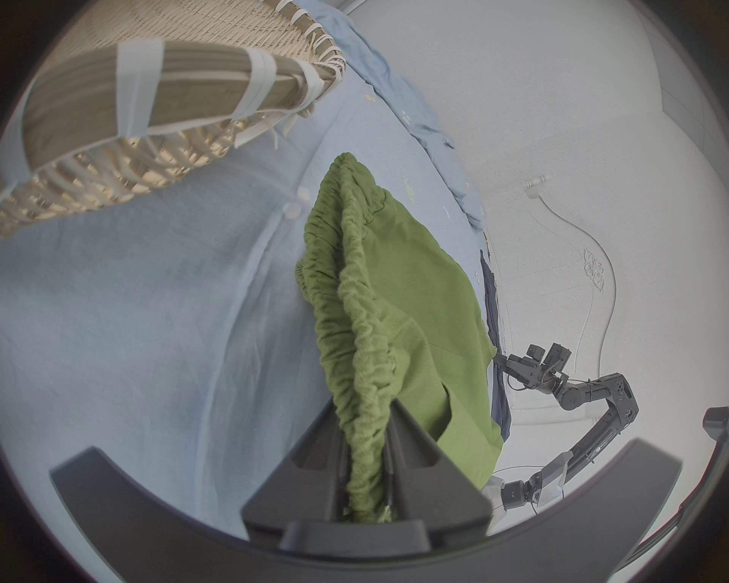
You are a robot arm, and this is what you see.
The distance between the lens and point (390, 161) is 26.6 cm.
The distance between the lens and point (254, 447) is 6.9 cm.
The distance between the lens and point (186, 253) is 6.7 cm.
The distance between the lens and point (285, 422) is 8.4 cm.
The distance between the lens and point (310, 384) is 10.1 cm.
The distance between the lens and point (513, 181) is 108.5 cm.
